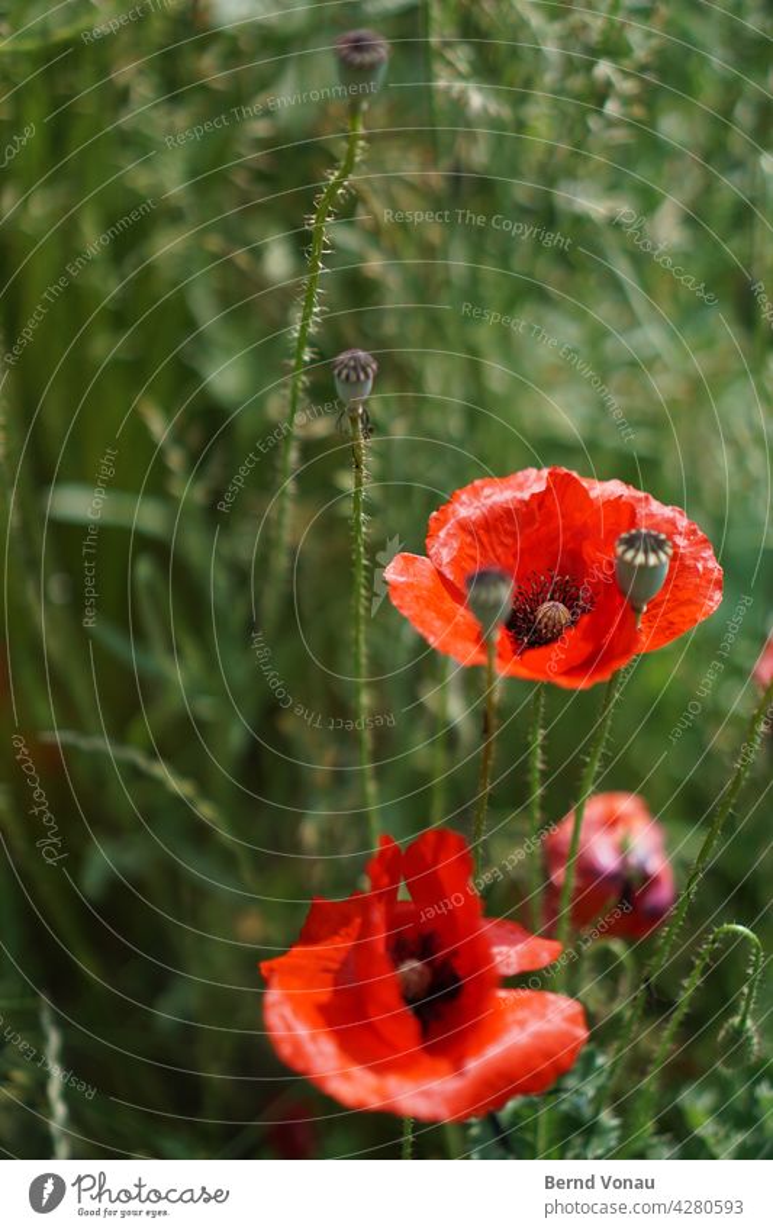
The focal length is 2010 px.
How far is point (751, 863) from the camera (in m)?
0.613
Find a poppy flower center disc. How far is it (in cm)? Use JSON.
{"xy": [424, 977], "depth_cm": 42.1}
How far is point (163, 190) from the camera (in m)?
0.627
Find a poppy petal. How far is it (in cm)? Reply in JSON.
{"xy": [437, 1075], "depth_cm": 38.4}
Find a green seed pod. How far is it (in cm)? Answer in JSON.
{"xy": [641, 566], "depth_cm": 39.0}
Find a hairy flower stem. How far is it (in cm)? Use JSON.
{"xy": [303, 355], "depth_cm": 44.1}
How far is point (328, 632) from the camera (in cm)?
63.6
